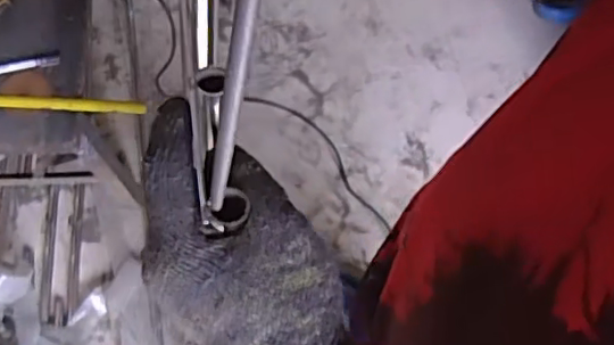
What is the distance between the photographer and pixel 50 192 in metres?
1.369

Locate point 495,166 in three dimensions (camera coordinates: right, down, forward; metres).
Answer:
(0.087, -0.003, 0.325)

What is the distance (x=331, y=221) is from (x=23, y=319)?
64.2cm

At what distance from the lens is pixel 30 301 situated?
1235 mm

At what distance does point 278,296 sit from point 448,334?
9.0cm

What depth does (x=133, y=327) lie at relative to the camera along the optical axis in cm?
127.8

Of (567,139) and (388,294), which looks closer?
(567,139)

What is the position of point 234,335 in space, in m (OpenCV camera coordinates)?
(-0.033, 0.072, 0.299)

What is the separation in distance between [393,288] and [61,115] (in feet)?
2.535

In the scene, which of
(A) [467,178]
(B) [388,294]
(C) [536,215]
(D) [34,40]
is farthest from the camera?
(D) [34,40]

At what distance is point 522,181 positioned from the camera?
0.299 metres

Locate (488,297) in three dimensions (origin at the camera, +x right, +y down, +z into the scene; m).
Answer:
(0.079, 0.055, 0.310)

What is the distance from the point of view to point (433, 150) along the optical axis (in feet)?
4.922

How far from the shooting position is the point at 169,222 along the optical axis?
299 millimetres

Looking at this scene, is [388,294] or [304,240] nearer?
[304,240]

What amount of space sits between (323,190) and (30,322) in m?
0.647

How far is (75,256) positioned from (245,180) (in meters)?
1.106

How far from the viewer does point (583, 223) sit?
264mm

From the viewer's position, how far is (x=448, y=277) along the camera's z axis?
0.341 meters

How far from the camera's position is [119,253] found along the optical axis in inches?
51.97

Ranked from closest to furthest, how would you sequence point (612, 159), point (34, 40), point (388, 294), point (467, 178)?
point (612, 159) → point (467, 178) → point (388, 294) → point (34, 40)

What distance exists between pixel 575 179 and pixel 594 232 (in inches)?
0.87
